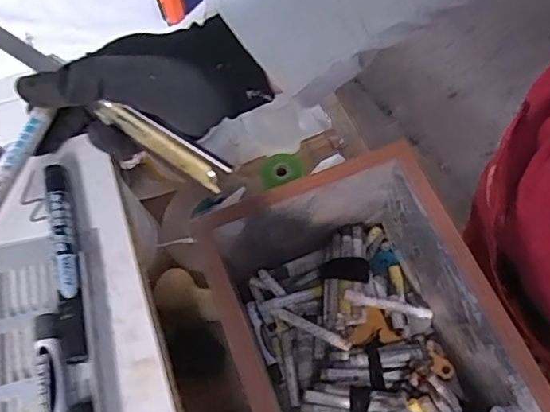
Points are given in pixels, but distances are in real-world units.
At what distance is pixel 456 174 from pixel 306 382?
0.956 metres

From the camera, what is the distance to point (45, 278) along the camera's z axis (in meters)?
0.322

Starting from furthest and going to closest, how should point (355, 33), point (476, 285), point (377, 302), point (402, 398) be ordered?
point (377, 302), point (402, 398), point (476, 285), point (355, 33)

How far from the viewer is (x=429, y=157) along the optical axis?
1.427m

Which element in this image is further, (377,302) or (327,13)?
(377,302)

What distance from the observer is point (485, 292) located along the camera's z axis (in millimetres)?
447

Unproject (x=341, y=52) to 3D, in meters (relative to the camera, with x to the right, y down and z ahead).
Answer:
(0.042, -0.096, 0.327)

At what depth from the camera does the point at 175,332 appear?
650 mm

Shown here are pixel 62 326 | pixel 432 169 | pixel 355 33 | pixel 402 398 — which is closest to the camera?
pixel 62 326

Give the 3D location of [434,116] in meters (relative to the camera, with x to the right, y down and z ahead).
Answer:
(0.463, -0.259, 1.495)

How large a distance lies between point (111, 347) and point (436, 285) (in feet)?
1.179

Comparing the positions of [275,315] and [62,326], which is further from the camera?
[275,315]

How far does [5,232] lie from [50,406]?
120 mm

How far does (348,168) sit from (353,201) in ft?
0.207

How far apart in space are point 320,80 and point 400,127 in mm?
1194

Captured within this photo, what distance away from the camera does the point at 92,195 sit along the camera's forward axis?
1.147ft

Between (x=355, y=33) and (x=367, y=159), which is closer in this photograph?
(x=355, y=33)

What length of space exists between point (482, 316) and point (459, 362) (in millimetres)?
133

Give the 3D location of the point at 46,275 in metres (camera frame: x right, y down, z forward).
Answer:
(-0.137, 0.042, 0.322)

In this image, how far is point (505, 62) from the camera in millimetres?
1506

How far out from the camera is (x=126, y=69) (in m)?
0.316

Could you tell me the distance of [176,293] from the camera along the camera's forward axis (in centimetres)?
66.3

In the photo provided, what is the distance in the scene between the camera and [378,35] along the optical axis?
0.330 m
